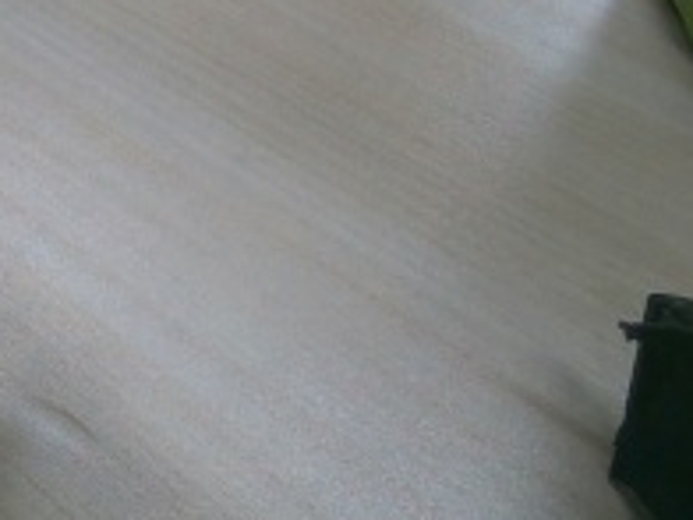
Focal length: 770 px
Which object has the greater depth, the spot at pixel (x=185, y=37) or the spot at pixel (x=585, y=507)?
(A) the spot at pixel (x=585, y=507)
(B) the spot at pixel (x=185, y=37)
(B) the spot at pixel (x=185, y=37)
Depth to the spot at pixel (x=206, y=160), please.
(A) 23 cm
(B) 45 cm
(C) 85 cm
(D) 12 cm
(D) 12 cm
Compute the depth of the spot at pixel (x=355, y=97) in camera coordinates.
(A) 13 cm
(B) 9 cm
(A) 13 cm
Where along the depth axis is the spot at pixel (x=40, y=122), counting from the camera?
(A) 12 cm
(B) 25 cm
(A) 12 cm
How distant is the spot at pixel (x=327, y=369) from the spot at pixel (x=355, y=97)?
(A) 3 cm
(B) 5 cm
(B) 5 cm
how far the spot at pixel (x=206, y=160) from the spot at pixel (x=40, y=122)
3 cm
